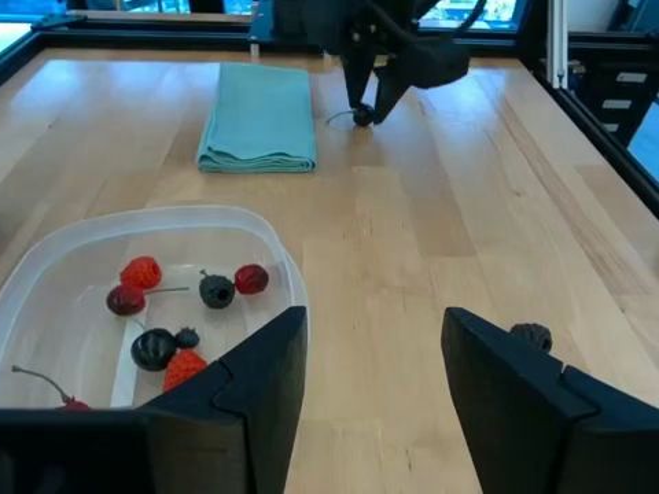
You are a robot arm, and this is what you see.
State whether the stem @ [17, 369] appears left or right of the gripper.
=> left
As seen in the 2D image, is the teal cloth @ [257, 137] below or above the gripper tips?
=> above
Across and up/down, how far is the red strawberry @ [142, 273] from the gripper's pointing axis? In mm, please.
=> 143 mm to the left, then 63 mm down
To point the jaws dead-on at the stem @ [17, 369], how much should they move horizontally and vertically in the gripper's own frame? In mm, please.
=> 198 mm to the left, then 99 mm down
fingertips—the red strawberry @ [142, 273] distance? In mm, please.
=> 243 mm
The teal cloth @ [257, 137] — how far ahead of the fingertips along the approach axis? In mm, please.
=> 363 mm
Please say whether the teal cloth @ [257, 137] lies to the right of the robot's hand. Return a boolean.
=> false
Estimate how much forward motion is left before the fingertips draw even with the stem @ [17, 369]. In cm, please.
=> 12.4 cm
